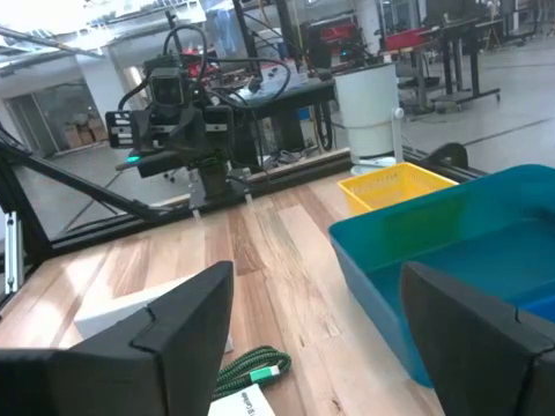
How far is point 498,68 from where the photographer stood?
403.5 centimetres

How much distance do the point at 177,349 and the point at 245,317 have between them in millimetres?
354

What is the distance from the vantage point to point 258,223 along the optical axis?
24.97 inches

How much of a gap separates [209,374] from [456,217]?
407 mm

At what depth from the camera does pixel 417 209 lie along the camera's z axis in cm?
41.4

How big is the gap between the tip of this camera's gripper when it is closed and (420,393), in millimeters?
218

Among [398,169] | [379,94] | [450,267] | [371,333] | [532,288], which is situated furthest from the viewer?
[379,94]

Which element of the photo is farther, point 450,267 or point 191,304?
point 450,267

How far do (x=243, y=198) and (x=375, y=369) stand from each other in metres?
0.502

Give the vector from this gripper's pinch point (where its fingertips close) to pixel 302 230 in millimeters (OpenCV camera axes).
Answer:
(26, 15, 461)

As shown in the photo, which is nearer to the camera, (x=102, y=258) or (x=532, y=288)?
(x=532, y=288)

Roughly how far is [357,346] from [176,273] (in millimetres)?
308

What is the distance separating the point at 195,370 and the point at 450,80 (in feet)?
14.259

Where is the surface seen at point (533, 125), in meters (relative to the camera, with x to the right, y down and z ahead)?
(2.238, -0.723, 3.218)

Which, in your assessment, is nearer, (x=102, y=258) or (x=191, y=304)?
(x=191, y=304)

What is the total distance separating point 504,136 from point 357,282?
11.372ft

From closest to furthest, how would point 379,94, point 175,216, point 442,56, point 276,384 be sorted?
point 276,384 → point 379,94 → point 175,216 → point 442,56

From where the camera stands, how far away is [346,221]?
1.313 feet

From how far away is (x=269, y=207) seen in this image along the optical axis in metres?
0.697

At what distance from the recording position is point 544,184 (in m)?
0.410

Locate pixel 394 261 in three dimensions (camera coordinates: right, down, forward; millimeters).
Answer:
(134, 61, 424)

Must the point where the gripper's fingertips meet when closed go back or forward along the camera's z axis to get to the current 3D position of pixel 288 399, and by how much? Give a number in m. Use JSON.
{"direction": "forward", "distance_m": 0.185}

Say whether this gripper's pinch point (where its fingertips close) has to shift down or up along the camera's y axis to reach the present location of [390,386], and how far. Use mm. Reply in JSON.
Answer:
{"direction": "down", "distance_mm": 116}

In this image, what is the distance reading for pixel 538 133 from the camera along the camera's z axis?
3.064m

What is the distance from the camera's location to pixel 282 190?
77.0 cm

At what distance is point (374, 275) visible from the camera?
0.414 m

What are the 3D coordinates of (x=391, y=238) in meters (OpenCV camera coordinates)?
(0.127, 0.034, 0.416)
